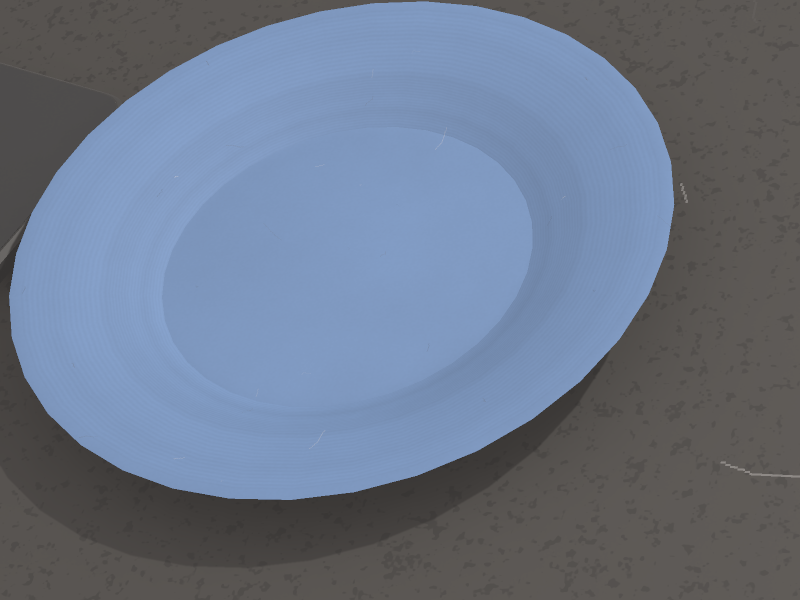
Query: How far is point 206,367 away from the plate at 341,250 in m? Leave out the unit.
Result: 0.049
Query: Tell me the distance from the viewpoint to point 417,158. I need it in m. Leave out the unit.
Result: 0.698
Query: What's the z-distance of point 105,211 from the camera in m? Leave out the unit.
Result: 0.699
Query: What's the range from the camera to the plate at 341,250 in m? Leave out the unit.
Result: 0.681
